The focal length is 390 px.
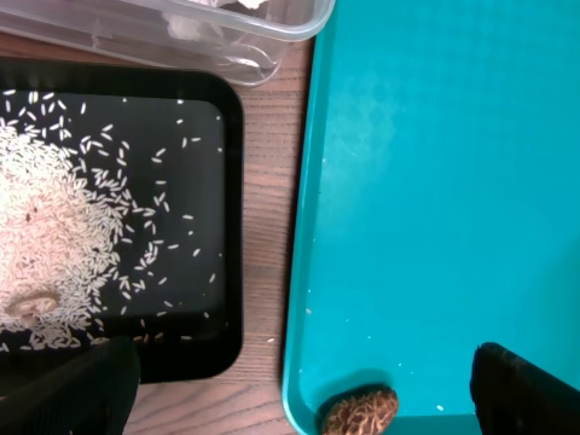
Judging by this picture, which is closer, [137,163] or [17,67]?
[17,67]

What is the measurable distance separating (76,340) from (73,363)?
8.56 inches

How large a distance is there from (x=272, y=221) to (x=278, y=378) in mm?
119

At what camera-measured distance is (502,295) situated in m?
0.321

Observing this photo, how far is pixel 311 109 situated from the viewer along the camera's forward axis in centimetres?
26.8

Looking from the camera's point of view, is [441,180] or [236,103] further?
[441,180]

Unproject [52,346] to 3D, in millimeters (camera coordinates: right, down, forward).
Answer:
(-155, 84, 262)

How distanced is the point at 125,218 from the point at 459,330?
27.1 centimetres

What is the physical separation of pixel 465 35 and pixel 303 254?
0.207 metres

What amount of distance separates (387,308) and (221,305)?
0.415ft

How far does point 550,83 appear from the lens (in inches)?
12.19

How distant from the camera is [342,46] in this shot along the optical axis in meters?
0.277

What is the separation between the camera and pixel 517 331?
32.7 cm

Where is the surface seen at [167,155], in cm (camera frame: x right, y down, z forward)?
(-8.0, -4.1, 26.2)

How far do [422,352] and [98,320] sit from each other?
0.796ft

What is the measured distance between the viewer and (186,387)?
284 mm

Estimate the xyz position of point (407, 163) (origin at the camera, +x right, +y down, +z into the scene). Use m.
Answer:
(0.090, -0.041, 0.294)

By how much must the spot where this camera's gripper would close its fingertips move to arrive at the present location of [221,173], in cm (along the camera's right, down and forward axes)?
(-4.9, -6.4, 17.4)

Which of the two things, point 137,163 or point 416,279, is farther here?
point 416,279

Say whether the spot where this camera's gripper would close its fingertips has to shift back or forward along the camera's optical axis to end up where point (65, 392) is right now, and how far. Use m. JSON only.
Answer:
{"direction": "back", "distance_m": 0.026}

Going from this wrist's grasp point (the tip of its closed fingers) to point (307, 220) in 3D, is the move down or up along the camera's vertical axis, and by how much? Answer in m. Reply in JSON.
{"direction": "up", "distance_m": 0.032}

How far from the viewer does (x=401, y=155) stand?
29.3 centimetres

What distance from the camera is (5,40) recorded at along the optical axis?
0.242 m

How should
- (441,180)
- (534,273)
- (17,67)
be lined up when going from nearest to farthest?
(17,67), (441,180), (534,273)

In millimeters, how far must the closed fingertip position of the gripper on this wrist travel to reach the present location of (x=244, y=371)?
214

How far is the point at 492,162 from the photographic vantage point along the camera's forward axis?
1.007ft

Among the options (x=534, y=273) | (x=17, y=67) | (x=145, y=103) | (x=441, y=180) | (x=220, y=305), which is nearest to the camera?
(x=17, y=67)
